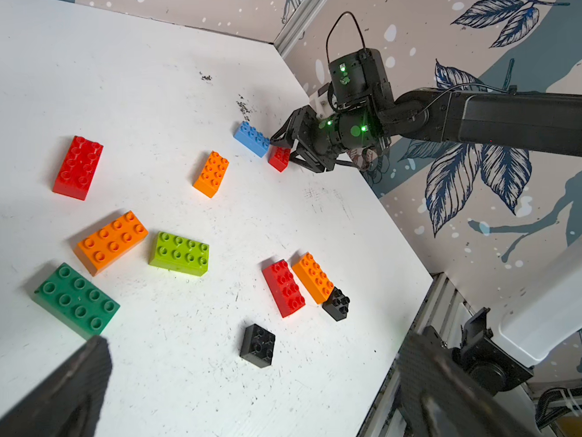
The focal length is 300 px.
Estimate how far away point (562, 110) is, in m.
0.305
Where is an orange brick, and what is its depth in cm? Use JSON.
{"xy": [112, 239], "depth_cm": 30.6}
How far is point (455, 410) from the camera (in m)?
0.070
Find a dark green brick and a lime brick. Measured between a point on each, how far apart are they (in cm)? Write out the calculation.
Dark green brick: at (76, 300), depth ≈ 26.2 cm
Lime brick: at (181, 253), depth ≈ 34.3 cm
Gap across the image ≈ 7.5 cm
Depth gap = 34.3 − 26.2 = 8.1 cm
Total distance = √(gap across the image² + depth gap²) = √(7.5² + 8.1²) = 11.0 cm
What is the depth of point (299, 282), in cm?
44.9
